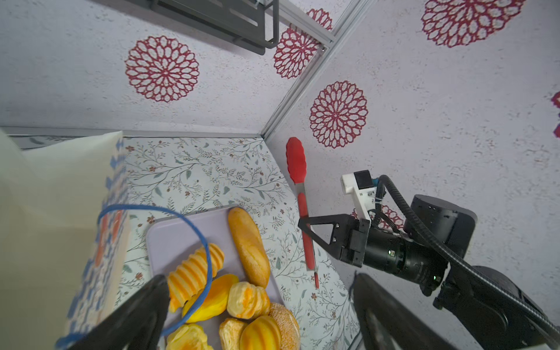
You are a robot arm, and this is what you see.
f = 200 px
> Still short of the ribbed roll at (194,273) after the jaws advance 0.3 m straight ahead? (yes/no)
No.
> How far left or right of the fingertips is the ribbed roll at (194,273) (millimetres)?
left by 133
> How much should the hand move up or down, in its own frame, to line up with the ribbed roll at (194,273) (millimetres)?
down by 250
